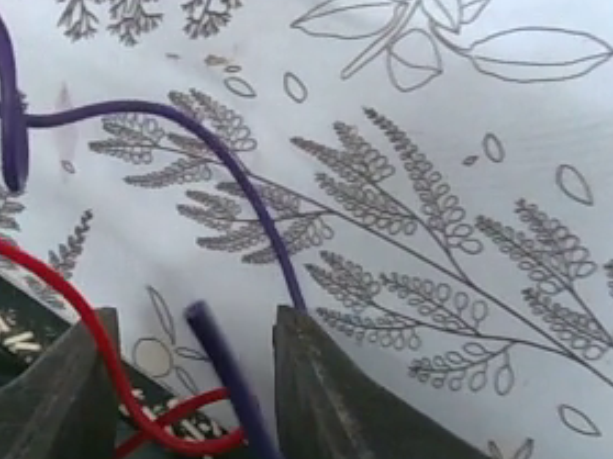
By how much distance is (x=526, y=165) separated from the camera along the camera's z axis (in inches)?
5.45

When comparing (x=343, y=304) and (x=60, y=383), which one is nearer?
(x=60, y=383)

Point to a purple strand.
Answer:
[227,365]

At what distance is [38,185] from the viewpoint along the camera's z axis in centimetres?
16.9

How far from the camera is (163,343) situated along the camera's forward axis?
16.3 centimetres

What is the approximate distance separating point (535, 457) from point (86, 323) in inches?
2.93

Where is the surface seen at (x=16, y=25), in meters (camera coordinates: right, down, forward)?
(-0.058, -0.041, 0.166)

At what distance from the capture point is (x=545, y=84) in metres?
0.14

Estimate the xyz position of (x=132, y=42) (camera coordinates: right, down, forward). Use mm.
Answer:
(-32, -35, 158)

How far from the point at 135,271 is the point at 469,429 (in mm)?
67

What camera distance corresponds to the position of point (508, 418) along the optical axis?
0.471 ft

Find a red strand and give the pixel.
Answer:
[170, 440]

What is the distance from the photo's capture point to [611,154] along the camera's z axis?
13.4 cm

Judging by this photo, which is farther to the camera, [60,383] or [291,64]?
[291,64]

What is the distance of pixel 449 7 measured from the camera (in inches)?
5.49

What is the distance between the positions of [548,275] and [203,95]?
0.216ft

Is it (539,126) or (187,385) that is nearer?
(539,126)

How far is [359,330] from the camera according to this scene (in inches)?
5.91

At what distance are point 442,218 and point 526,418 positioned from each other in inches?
1.36
